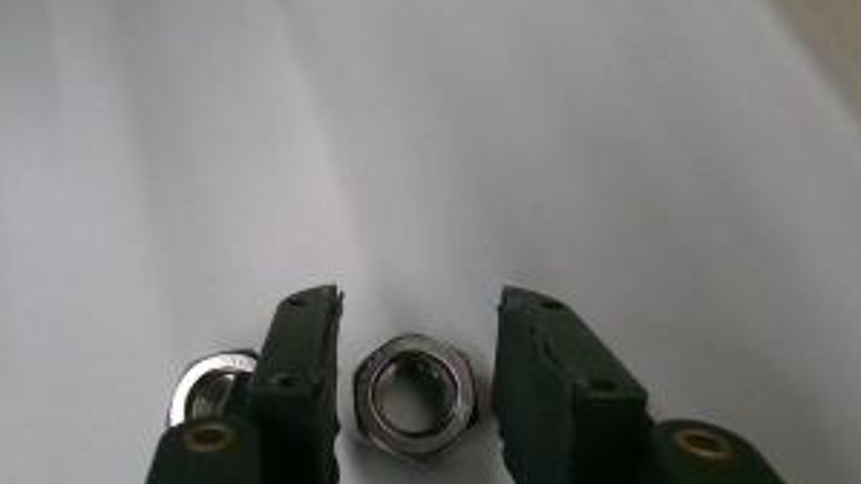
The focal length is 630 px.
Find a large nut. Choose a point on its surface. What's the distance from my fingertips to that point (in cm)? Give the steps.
Where the fingertips would meet: at (405, 339), depth: about 11.2 cm
Large nut: at (418, 370), depth: about 10.7 cm
Ahead = object depth - fingertip depth = 10.7 - 11.2 = -0.5 cm
Right of the fingertips: about 0.2 cm
Down from the fingertips: about 0.5 cm
Total distance = sqrt(ahead^2 + right^2 + down^2) = sqrt((-0.5)^2 + 0.2^2 + 0.5^2) = 0.7 cm
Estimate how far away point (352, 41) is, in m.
0.148
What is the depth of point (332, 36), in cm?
14.9
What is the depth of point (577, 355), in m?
0.076
